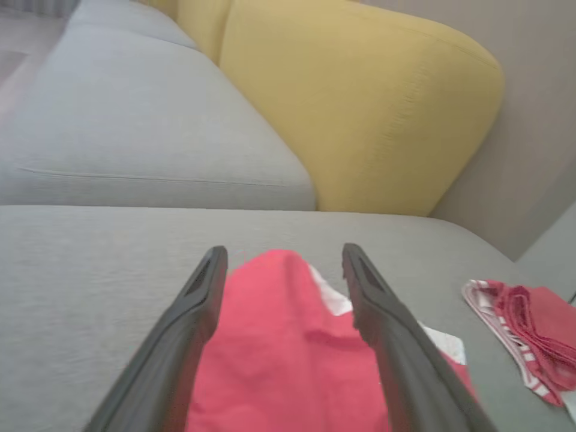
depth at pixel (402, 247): 0.44 metres
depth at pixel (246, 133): 0.66 metres
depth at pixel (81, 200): 0.41 metres
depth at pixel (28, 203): 0.38 metres
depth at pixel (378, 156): 0.58 metres
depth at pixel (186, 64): 0.98 metres
